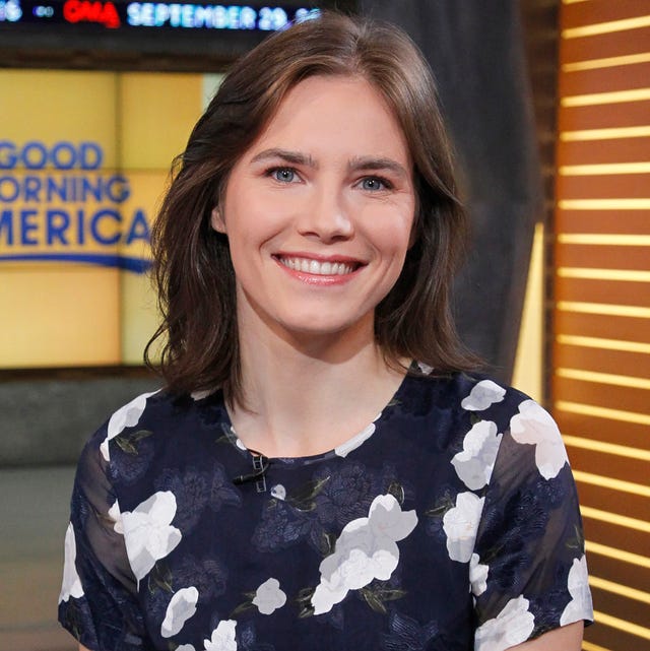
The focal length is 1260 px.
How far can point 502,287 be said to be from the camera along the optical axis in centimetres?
502

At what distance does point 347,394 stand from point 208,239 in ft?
1.18

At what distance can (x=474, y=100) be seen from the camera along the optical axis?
4879mm

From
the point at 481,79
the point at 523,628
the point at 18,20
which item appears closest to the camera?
the point at 523,628

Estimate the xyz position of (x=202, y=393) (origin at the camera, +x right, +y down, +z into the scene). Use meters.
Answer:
(-0.19, 0.11, 1.98)

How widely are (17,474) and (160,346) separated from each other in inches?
242

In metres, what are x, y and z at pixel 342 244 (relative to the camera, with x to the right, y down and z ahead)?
(0.02, -0.11, 1.73)

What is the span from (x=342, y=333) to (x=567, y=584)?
47 cm

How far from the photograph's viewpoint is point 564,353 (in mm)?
4996

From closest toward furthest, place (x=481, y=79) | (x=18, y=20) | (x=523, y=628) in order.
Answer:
(x=523, y=628), (x=481, y=79), (x=18, y=20)

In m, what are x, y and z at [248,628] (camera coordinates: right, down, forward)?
(-0.11, 0.42, 1.77)

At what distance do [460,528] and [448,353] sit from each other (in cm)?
30

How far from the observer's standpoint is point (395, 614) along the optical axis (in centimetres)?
172

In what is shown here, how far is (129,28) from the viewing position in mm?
8031

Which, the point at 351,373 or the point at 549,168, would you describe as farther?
the point at 549,168

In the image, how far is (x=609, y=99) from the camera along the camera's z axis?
185 inches

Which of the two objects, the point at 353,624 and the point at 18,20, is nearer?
the point at 353,624

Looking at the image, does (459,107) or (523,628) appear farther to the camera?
(459,107)

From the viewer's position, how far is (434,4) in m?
4.84

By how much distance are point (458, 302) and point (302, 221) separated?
10.8 ft

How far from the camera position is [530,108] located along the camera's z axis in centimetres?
496

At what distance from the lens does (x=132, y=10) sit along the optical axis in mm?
7941

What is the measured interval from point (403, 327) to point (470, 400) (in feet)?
0.63
